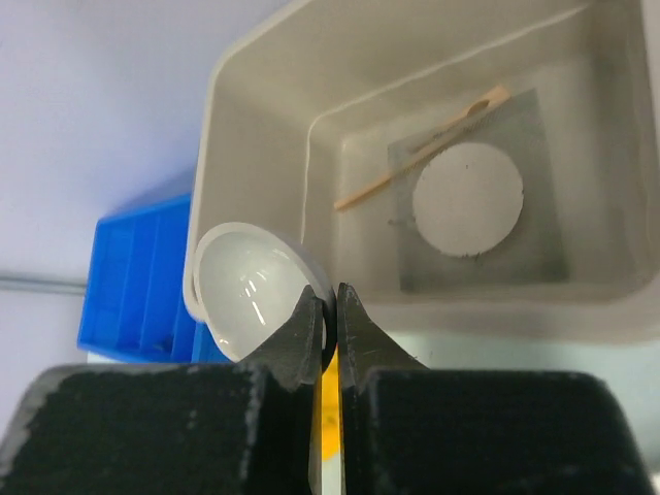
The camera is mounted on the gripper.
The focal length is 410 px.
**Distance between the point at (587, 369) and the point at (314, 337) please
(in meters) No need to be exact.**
roughly 0.22 m

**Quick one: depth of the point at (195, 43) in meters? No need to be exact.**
roughly 0.38 m

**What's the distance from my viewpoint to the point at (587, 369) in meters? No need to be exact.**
roughly 0.24 m

